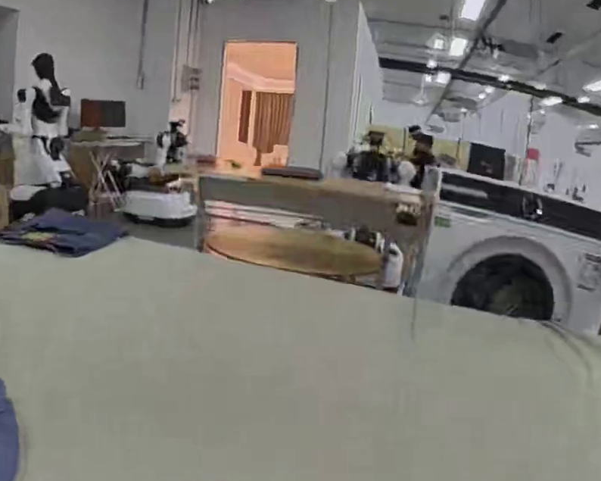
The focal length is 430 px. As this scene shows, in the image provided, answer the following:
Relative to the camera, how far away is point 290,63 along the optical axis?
6.201 metres

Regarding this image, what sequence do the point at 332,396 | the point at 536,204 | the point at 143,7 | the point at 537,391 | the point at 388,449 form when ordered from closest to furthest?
1. the point at 388,449
2. the point at 332,396
3. the point at 537,391
4. the point at 536,204
5. the point at 143,7

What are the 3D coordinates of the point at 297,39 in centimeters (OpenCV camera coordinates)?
(6.0, -289.1, 588.5)

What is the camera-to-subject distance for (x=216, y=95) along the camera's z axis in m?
6.192

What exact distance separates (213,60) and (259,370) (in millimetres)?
6373

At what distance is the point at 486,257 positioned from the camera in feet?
4.110

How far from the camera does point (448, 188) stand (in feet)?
4.067

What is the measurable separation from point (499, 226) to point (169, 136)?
301.6 centimetres

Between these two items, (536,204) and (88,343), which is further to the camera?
(536,204)

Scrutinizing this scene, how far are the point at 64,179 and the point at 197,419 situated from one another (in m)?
3.551

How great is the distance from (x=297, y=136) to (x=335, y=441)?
603.1 cm

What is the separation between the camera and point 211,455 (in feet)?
1.114

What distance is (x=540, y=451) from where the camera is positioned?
1.361 feet

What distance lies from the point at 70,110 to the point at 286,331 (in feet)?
17.145

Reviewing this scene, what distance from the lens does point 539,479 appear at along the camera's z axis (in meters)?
0.368

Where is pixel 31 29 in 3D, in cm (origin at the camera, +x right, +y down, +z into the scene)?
(-286.2, -254.6, 390.7)

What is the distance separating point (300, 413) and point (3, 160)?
15.513ft

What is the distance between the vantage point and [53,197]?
310.2 centimetres

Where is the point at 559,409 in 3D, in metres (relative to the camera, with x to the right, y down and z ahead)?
(0.377, 0.214, 0.514)

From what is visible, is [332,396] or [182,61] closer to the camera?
[332,396]

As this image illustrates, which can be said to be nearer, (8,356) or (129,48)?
(8,356)

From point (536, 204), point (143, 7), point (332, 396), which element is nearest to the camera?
point (332, 396)

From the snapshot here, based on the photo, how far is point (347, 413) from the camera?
0.443 meters
